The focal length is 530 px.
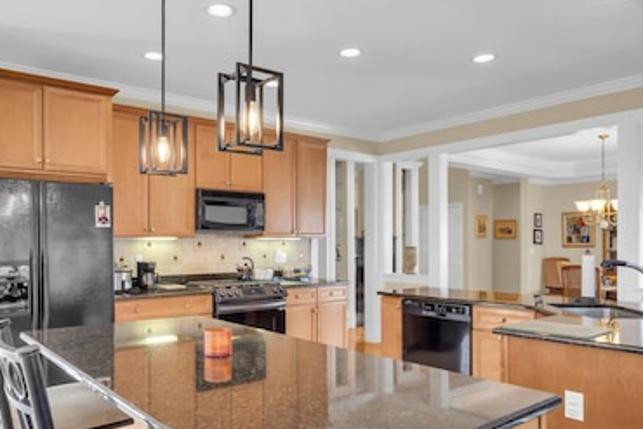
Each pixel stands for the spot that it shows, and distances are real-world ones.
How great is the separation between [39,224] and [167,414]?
2.71 meters

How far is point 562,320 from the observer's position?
8.90ft

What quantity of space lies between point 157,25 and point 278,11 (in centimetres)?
77

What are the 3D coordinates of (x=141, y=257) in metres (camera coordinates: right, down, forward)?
(-1.64, 0.40, 4.69)

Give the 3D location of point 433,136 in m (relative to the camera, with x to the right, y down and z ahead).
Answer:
(1.22, -0.85, 6.15)

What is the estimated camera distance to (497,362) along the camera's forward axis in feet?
11.8

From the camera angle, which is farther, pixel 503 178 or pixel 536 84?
pixel 503 178

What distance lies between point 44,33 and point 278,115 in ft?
7.43

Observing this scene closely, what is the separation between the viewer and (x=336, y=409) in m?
1.18

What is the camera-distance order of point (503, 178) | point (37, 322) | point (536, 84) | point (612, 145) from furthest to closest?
1. point (503, 178)
2. point (612, 145)
3. point (536, 84)
4. point (37, 322)

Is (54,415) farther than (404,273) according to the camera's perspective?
No

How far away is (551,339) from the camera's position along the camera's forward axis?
7.58 feet

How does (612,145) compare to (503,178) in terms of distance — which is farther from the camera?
(503,178)

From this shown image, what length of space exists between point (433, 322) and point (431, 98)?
2.24 m

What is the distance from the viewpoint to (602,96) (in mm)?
4862

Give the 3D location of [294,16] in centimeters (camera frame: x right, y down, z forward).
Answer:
(-17, -117, 322)

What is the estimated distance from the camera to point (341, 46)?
3.74 m

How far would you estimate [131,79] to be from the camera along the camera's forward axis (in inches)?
168

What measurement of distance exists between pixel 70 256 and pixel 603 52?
396 cm

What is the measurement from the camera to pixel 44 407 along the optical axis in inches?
39.4

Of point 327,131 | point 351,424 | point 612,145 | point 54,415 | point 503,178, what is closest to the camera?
point 351,424

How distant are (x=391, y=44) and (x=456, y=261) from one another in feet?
19.4

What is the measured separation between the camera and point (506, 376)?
2.46m
